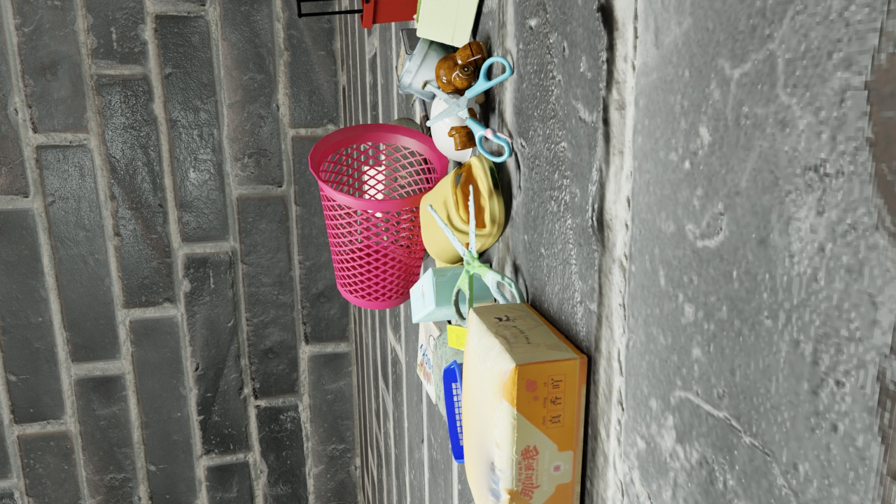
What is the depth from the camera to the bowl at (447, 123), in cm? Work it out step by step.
Opposite edges: (438, 97), (456, 161)
Real span across the line of sight ≈ 8.7 cm
Apparent span = √((456 − 438)² + (161 − 97)²) = 66 px
Focal length ≈ 640 px
Distance = focal length × real span / apparent span = 640 × 8.7 / 66 = 84.4 cm
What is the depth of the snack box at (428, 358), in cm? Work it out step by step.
Opposite edges: (440, 322), (432, 402)
Real span across the line of sight ≈ 12.9 cm
Apparent span = √((440 − 432)² + (402 − 322)²) = 80 px
Distance = focal length × real span / apparent span = 640 × 12.9 / 80 = 103.2 cm
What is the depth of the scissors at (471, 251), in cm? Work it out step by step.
Opposite edges: (471, 185), (516, 302)
Real span across the line of sight ≈ 13.4 cm
Apparent span = √((516 − 471)² + (302 − 185)²) = 125 px
Distance = focal length × real span / apparent span = 640 × 13.4 / 125 = 68.6 cm
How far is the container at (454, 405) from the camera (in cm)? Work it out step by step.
Opposite edges: (453, 360), (455, 461)
Real span across the line of sight ≈ 11.8 cm
Apparent span = √((455 − 453)² + (461 − 360)²) = 101 px
Distance = focal length × real span / apparent span = 640 × 11.8 / 101 = 74.8 cm
